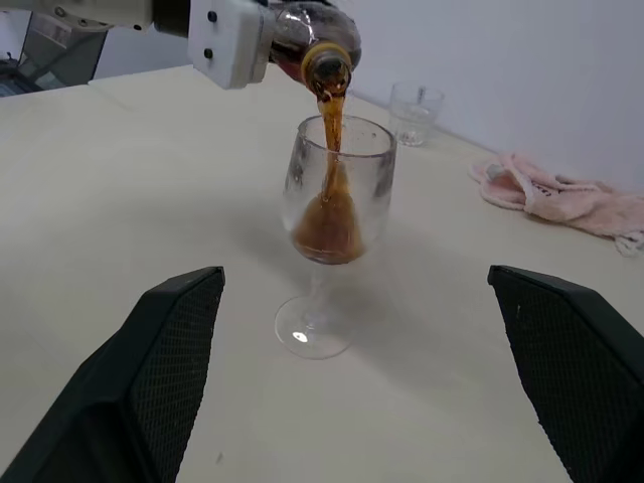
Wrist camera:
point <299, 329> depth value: 334 mm
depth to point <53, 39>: 925 mm
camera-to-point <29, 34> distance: 980 mm
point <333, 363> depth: 313 mm
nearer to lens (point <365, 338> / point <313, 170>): point <313, 170>
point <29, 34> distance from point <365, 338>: 1164 mm
